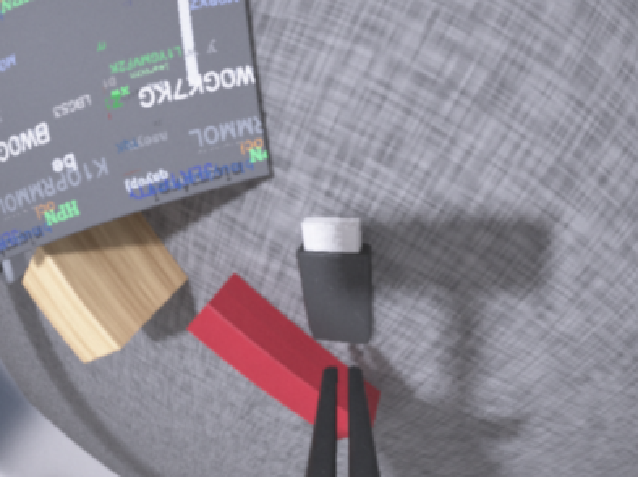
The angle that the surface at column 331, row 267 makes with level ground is 0°.
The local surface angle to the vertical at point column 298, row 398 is 90°.
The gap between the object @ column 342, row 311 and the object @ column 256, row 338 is 0.009 m.
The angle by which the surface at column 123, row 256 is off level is 90°.
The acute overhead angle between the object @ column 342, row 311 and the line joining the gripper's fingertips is 86°.
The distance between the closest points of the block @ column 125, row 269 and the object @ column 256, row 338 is 0.015 m.
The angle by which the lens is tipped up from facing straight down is 33°.
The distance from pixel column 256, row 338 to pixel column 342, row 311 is 0.036 m.
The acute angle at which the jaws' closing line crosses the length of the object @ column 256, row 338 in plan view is 43°.
